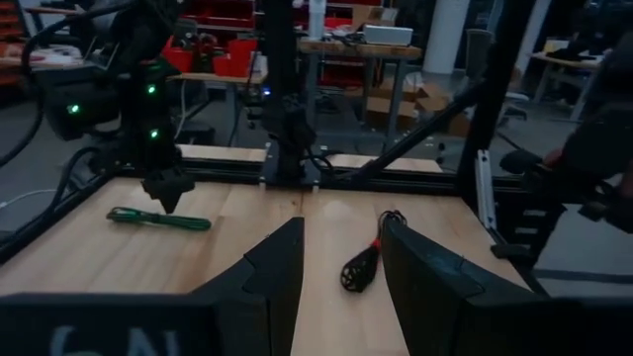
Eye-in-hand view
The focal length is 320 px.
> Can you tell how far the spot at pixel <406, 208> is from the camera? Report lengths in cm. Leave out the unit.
63.0
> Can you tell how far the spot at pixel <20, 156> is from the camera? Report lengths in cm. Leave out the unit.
250.5
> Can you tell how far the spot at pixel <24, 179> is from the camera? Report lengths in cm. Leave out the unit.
221.2
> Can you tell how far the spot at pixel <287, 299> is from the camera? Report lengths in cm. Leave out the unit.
7.3
